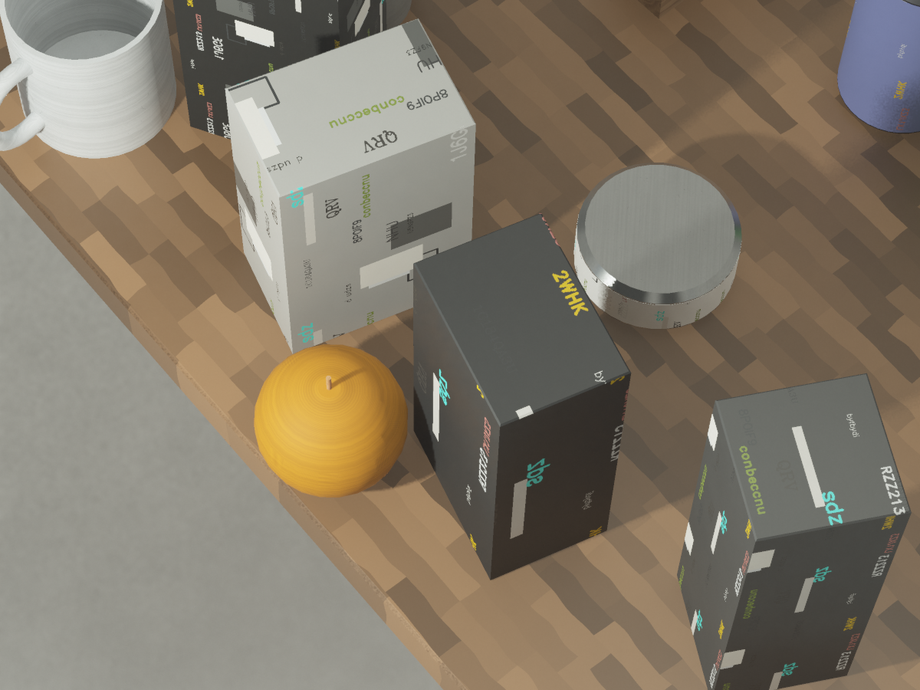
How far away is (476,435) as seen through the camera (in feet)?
3.870

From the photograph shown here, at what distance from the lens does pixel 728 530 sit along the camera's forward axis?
113.3cm

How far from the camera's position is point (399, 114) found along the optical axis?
1222 mm

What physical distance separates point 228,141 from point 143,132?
45 mm

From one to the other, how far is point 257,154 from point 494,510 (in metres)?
0.199

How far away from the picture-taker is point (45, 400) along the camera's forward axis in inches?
86.96

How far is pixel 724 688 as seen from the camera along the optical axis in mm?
1234

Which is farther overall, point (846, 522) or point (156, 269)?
point (156, 269)

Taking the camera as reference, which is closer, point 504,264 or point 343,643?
point 504,264

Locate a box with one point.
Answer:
(350, 179)

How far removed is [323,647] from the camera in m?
2.105

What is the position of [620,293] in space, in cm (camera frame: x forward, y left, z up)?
(131.9, -8.1, 2.6)

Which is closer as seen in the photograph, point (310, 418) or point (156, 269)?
point (310, 418)

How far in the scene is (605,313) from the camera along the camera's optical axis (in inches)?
53.11

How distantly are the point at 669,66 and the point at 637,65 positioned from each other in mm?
18

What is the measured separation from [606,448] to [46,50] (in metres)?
0.420

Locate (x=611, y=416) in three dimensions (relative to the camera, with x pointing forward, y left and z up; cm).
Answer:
(117.3, -6.8, -3.2)

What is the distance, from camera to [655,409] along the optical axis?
132.3 cm
